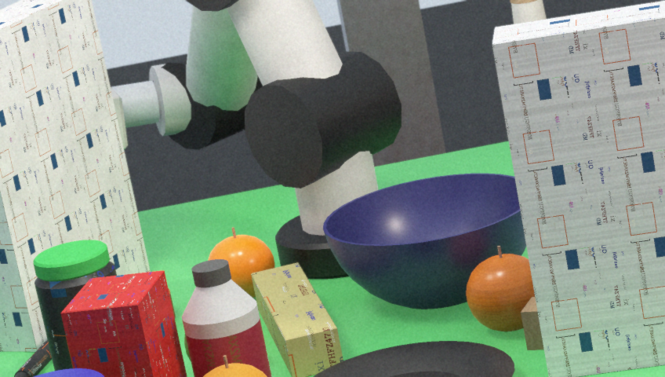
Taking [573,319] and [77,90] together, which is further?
[77,90]

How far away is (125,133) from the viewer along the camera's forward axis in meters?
2.555

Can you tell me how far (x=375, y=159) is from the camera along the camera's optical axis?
12.699 ft

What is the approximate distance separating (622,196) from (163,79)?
34.83 inches

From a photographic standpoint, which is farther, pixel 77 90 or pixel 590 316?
pixel 77 90

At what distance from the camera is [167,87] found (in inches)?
102.46

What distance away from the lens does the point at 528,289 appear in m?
1.974

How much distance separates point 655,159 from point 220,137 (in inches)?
34.63

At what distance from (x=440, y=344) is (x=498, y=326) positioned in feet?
0.180

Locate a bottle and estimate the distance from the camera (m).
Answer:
[222, 322], 1.892 m

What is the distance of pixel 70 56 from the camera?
2233 millimetres

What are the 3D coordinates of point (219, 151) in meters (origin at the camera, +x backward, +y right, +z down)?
(-5.416, -0.255, -0.084)

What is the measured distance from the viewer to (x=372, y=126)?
2222mm

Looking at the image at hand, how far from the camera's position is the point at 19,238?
7.081ft

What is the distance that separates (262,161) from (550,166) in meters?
0.472

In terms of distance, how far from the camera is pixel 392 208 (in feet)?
7.198

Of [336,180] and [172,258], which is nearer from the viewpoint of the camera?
[336,180]

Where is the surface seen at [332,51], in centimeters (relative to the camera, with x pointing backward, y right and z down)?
(-222.6, 0.0, -12.7)

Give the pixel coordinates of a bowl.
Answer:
(423, 219)
